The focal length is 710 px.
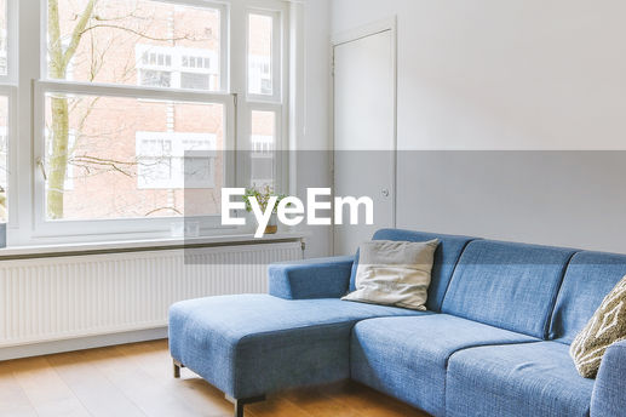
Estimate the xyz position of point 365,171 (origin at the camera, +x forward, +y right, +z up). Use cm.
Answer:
(506, 39, 26)

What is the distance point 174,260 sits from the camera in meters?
4.78

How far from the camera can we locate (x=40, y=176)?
4.58 meters

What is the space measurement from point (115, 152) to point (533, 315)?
9.66ft

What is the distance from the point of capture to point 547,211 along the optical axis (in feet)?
11.5

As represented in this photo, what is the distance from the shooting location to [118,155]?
4826 mm

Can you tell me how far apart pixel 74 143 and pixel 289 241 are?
5.02 feet

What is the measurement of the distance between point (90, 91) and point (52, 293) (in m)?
1.27

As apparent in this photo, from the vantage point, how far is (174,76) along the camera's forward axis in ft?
16.3

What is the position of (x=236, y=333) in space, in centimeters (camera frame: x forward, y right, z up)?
(331, -33, -57)

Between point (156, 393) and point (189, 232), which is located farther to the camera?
point (189, 232)

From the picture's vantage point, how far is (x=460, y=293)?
11.7 ft

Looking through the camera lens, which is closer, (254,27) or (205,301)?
(205,301)

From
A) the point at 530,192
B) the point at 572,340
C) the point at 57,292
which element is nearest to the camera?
the point at 572,340

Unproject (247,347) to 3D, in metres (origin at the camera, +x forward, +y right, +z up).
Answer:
(3.26, -0.27, -0.62)

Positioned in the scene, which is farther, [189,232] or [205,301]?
[189,232]

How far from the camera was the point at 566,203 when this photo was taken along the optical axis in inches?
134

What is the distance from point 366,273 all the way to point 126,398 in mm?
1368

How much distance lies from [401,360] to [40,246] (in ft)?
7.88

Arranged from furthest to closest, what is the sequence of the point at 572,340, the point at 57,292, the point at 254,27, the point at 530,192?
the point at 254,27
the point at 57,292
the point at 530,192
the point at 572,340

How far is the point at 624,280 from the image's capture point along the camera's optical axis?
8.62ft

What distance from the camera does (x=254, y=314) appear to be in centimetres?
360

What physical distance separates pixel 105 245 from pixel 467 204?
221cm
